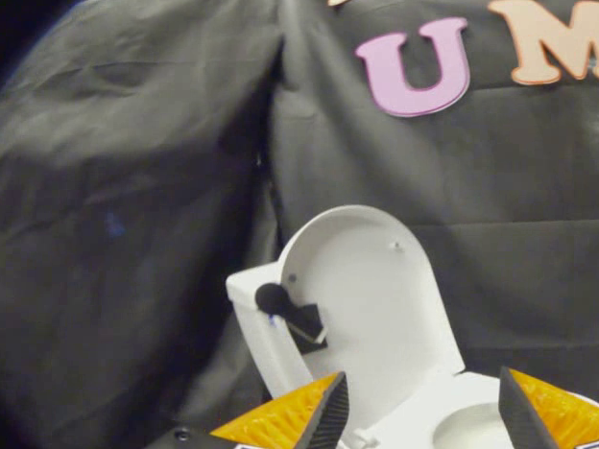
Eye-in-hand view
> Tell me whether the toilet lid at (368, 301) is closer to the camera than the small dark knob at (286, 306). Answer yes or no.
No.
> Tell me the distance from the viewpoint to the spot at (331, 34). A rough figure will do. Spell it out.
Eighty centimetres.
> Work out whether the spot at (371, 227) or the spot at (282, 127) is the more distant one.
The spot at (282, 127).
